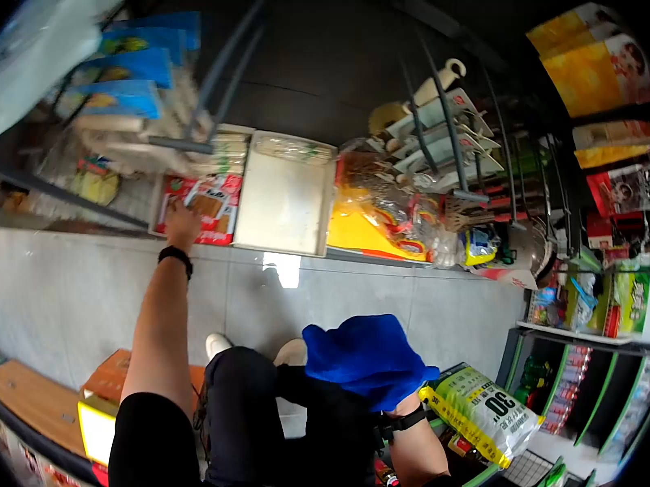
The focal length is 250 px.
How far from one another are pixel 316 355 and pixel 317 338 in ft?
0.080

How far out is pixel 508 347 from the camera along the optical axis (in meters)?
1.238

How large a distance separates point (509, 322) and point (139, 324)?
6.161 feet

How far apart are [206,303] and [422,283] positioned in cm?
92.9

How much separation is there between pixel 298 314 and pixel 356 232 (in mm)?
369

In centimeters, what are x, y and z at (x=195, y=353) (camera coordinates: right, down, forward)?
(-45.4, 39.0, 73.3)

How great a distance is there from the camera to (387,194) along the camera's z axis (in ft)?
2.335

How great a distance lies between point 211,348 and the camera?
28.51 inches

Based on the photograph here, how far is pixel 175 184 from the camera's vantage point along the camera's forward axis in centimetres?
61.4

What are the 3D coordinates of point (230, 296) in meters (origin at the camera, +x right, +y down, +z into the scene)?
(-0.328, 0.185, 0.817)

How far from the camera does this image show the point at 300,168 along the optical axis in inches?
28.31

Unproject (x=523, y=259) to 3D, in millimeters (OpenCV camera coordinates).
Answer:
(740, 59, 714)

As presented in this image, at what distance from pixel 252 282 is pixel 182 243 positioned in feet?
1.473

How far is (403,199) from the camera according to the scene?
28.05 inches

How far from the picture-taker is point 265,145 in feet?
2.170

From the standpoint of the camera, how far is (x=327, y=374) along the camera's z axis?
31.6 cm

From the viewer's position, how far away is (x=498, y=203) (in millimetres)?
404

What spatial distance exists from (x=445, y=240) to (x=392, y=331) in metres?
0.650
